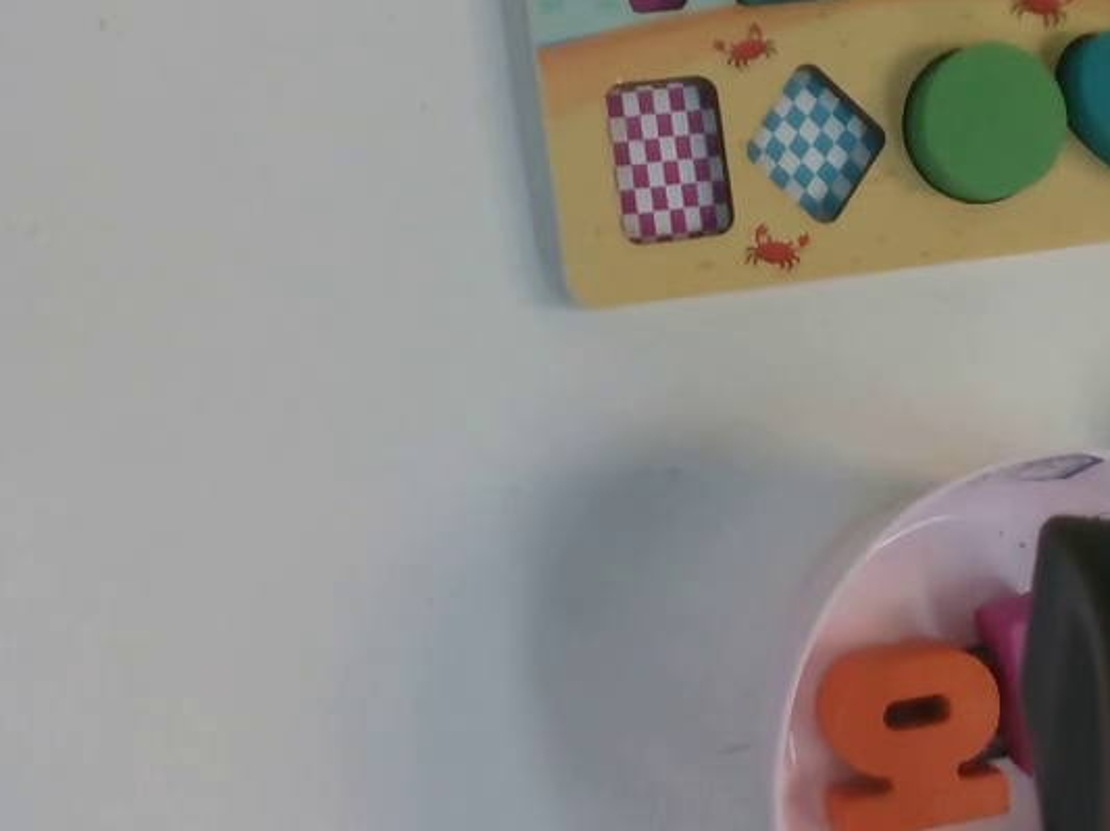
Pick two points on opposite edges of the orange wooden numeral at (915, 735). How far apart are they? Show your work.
Physical size ≈ 3.5 cm
Edge pixels: (830, 744), (995, 727)
Size in the image = √((995 − 830)² + (744 − 727)²) = 166 px
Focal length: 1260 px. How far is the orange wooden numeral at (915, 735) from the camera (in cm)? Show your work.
Depth = focal length × physical size / size in the image = 1260 × 3.5 / 166 = 26.6 cm
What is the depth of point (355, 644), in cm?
25.8
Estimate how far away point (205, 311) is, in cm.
25.6
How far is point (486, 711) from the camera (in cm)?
26.2
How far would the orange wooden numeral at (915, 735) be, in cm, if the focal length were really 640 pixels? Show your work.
Depth = focal length × physical size / size in the image = 640 × 3.5 / 166 = 13.5 cm
